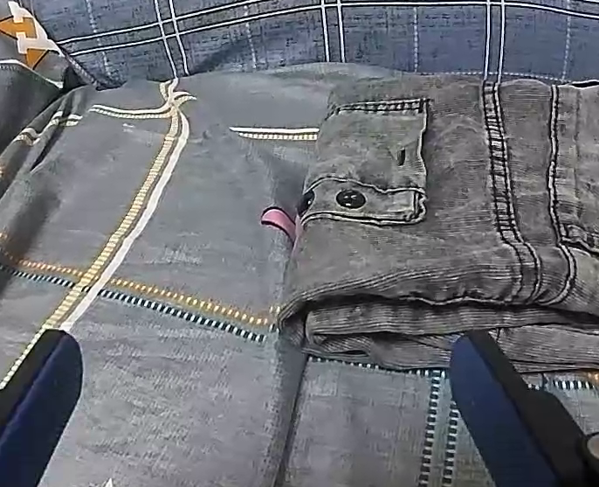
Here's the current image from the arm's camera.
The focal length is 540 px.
Q: Is the camera more than 3 centimetres away from the spot at (27, 404)?
a) Yes
b) No
A: a) Yes
Q: Work out how far the spot at (220, 359) is from the camera's viewpoint.
a) 18 centimetres
b) 12 centimetres
c) 26 centimetres
d) 8 centimetres
A: c) 26 centimetres
Q: Estimate depth: the spot at (11, 254).
a) 31 centimetres
b) 141 centimetres
c) 14 centimetres
d) 66 centimetres
A: a) 31 centimetres
Q: What is the Euclidean distance between the spot at (214, 22) and the spot at (27, 404)?
a) 86 centimetres
b) 25 centimetres
c) 46 centimetres
A: c) 46 centimetres
Q: Estimate the true distance between the spot at (463, 350) and the spot at (11, 254).
a) 176 centimetres
b) 53 centimetres
c) 96 centimetres
d) 29 centimetres
A: d) 29 centimetres
Q: Is it the spot at (214, 22) or the spot at (463, 350) that's closer to the camera?
a) the spot at (214, 22)
b) the spot at (463, 350)
A: b) the spot at (463, 350)
Q: 10 centimetres: is the spot at (377, 227) farther than that from the camera?
a) Yes
b) No
A: a) Yes
Q: How far does the camera sit from the spot at (247, 445)?
a) 23 centimetres
b) 12 centimetres
A: a) 23 centimetres
